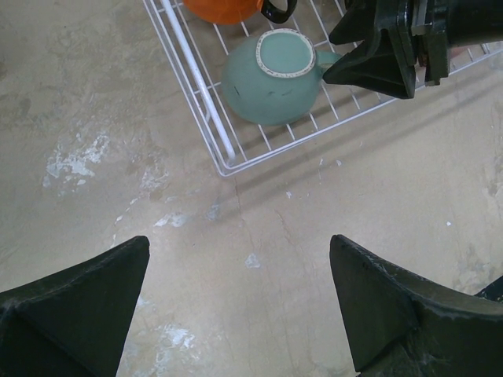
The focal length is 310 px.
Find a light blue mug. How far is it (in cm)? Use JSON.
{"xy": [271, 75], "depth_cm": 24.5}
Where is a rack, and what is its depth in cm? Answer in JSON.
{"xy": [196, 45], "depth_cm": 33.6}
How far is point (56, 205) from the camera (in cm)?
30.6
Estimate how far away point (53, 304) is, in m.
0.078
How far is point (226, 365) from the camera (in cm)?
32.8
